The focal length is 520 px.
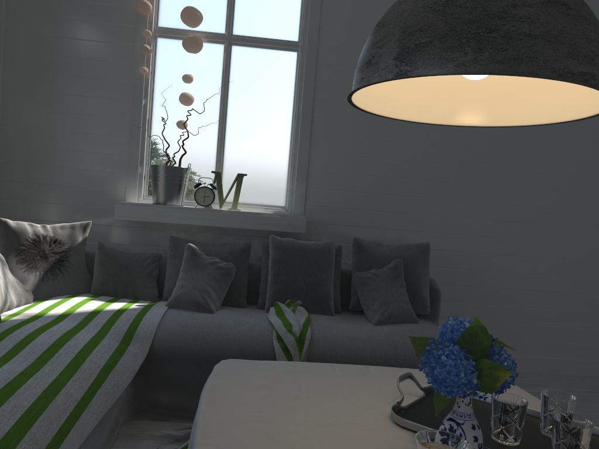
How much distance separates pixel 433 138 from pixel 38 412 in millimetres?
3607

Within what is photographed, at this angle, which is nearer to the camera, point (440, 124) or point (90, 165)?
point (440, 124)

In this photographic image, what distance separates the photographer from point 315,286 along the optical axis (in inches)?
148

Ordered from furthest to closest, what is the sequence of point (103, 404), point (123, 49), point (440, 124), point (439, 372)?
point (123, 49), point (103, 404), point (440, 124), point (439, 372)

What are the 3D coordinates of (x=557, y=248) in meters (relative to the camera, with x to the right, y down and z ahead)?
(2.29, 0.13, 4.59)

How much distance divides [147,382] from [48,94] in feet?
8.48

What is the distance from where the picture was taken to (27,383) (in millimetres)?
2081

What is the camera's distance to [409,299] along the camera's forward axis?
3.93m

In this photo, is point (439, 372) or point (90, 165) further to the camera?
point (90, 165)

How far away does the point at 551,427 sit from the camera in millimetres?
1458

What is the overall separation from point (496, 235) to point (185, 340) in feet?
9.45

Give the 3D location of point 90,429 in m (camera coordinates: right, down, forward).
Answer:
(-0.92, 0.86, 2.27)

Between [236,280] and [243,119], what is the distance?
1.42 metres

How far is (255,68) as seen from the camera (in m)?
4.36

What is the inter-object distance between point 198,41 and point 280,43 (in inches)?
27.1

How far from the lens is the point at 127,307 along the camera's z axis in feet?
11.4

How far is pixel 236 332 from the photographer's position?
320 cm

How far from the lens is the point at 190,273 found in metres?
3.67

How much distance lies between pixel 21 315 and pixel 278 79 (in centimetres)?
267

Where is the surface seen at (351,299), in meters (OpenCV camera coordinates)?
(0.40, 0.50, 3.94)

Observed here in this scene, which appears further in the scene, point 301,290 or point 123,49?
point 123,49

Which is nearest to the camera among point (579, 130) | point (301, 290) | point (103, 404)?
point (103, 404)

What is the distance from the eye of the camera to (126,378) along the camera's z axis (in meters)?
2.71
